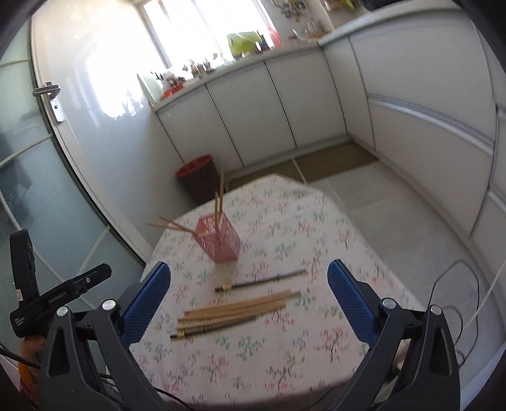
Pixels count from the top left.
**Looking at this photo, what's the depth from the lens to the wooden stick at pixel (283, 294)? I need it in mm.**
Roughly 336 millimetres

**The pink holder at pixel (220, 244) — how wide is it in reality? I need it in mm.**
Roughly 89 millimetres

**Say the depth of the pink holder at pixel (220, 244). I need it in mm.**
Roughly 432 millimetres

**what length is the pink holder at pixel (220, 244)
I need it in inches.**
Roughly 5.0 inches

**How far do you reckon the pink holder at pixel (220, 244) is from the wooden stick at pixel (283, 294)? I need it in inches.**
Roughly 7.1 inches

